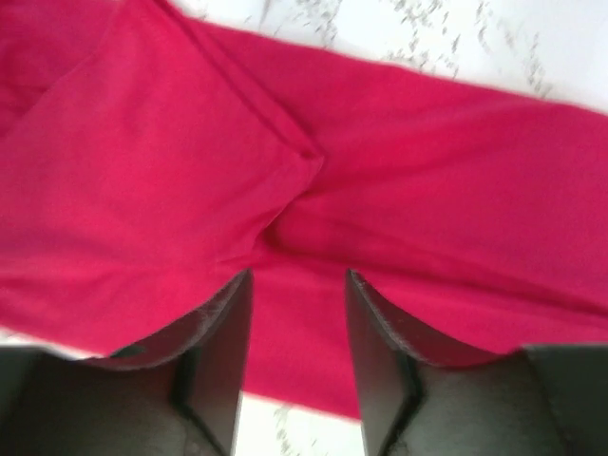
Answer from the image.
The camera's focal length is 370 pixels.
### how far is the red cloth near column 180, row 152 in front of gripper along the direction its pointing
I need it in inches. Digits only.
3.9

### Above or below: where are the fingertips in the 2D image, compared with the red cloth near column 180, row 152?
below

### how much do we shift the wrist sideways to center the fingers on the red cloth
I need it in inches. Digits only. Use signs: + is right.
-2.8

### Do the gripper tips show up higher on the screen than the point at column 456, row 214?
no

